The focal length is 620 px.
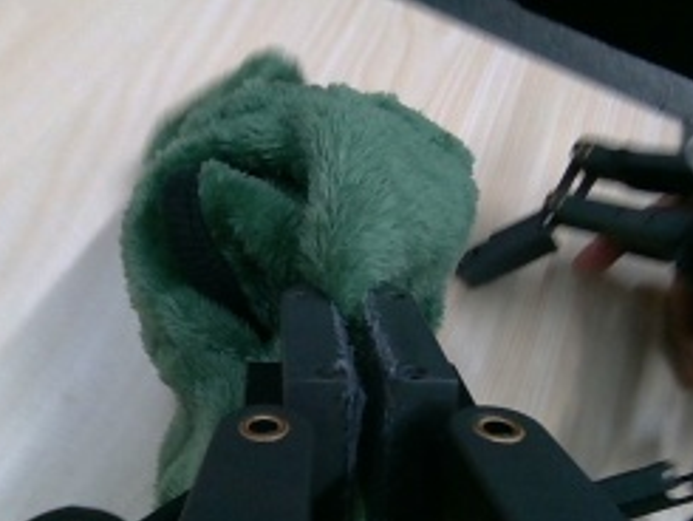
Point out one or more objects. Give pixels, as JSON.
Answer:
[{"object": "cloth", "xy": [298, 219]}]

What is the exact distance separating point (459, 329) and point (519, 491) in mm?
206

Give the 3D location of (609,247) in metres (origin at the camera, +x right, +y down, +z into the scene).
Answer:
(0.109, -0.005, 0.267)

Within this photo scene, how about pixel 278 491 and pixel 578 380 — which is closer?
pixel 278 491

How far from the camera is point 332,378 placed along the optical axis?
0.081m

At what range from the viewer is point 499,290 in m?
0.282

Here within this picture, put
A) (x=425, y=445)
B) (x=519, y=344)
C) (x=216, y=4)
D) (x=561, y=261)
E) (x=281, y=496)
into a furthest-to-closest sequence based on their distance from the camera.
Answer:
1. (x=216, y=4)
2. (x=561, y=261)
3. (x=519, y=344)
4. (x=425, y=445)
5. (x=281, y=496)

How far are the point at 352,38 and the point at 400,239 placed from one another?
256 millimetres

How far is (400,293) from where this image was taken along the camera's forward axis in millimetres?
111

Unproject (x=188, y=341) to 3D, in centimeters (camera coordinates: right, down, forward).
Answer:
(-3.8, 2.0, 14.5)

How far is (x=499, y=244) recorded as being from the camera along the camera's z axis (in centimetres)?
26.0

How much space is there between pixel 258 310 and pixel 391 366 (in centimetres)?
7.1

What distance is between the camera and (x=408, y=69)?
0.348 meters

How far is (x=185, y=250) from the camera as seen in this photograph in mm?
150

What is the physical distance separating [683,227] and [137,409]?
0.666ft

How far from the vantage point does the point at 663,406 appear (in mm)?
270

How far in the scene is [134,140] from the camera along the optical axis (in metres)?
0.277

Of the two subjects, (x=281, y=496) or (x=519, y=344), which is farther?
(x=519, y=344)
